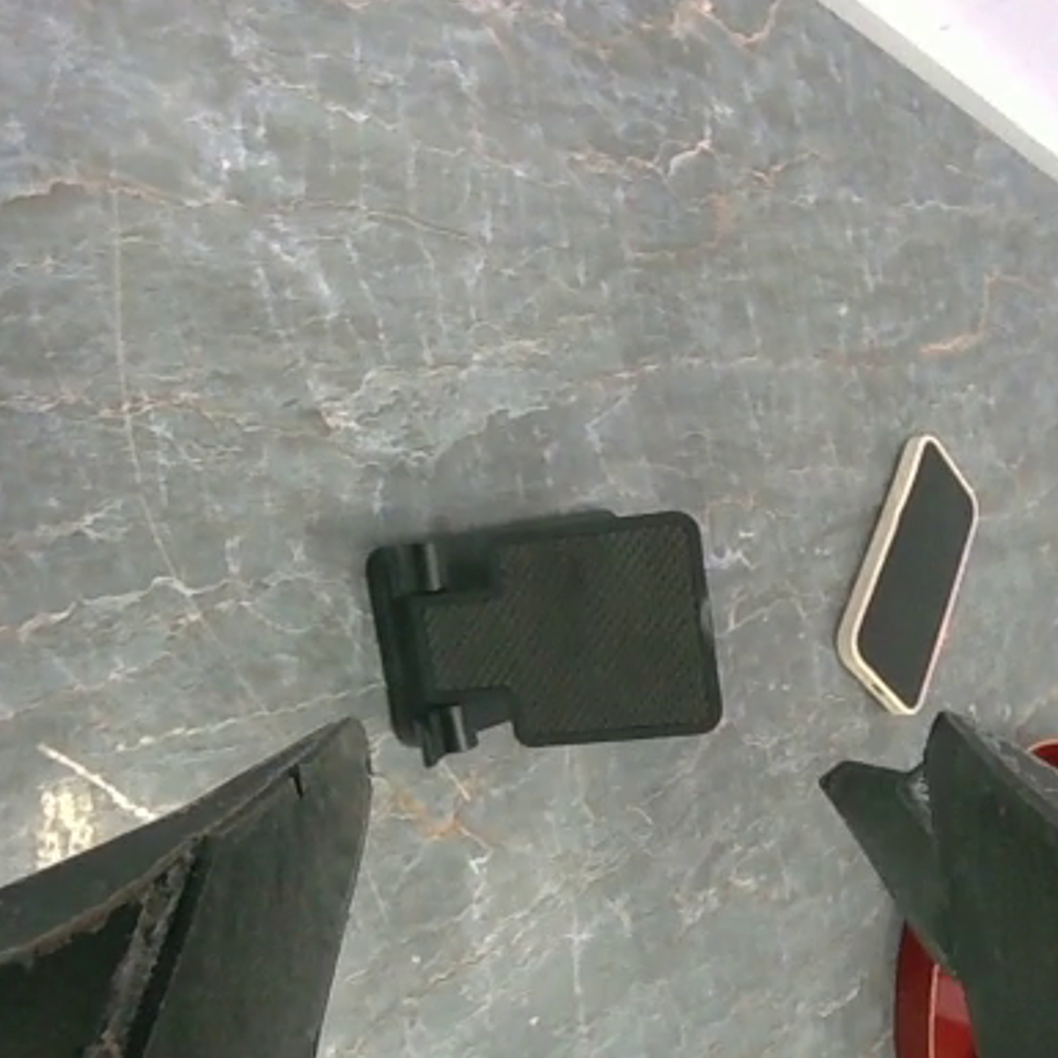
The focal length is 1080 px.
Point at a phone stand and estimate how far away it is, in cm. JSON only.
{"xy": [561, 627], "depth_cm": 33.3}
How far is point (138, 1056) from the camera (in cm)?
8.4
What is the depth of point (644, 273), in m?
0.461
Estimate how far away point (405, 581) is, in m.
0.345
